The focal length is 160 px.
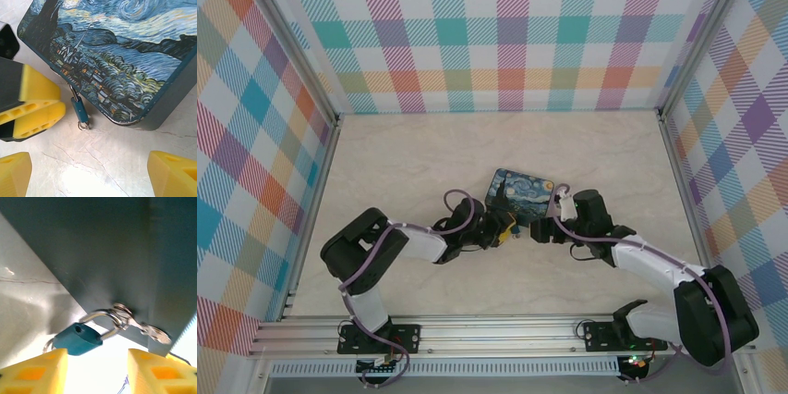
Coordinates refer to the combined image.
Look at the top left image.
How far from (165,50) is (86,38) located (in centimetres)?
5.9

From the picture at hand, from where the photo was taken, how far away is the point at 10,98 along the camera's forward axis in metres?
0.117

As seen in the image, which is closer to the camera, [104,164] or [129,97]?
[129,97]

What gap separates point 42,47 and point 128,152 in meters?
0.132

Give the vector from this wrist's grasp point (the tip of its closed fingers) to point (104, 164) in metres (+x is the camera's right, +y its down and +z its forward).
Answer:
(0.012, 0.034, 0.078)

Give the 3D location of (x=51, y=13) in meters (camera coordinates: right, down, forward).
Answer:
(-0.045, -0.082, 0.152)

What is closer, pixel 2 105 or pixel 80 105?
pixel 2 105

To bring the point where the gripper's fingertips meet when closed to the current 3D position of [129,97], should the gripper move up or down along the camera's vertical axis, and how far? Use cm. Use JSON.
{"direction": "up", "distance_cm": 3.6}

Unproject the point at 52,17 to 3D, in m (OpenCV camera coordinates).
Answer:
(-0.043, -0.077, 0.149)

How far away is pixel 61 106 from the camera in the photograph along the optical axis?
0.182m

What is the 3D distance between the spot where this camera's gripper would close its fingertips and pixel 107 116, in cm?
2.8

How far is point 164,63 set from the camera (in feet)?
0.303

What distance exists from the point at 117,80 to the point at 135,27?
36 mm

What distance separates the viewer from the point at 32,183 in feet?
0.688

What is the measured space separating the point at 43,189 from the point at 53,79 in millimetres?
150

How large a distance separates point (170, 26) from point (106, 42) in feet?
0.132

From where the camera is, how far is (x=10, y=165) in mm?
70

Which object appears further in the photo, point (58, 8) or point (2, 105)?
point (58, 8)

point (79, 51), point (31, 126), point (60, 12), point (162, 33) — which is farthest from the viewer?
point (31, 126)

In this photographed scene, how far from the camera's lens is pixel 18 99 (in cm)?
11.7

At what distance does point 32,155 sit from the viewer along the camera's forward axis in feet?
0.725

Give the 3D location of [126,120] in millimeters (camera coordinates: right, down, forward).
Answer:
(16, 13, 97)

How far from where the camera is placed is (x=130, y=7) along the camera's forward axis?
0.110 metres

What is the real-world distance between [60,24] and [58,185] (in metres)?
0.178

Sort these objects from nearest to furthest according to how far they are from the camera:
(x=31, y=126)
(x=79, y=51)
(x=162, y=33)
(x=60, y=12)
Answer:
(x=162, y=33) → (x=79, y=51) → (x=60, y=12) → (x=31, y=126)

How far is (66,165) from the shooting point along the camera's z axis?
191mm

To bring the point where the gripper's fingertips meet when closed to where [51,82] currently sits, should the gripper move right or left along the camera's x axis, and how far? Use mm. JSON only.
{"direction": "left", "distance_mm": 37}
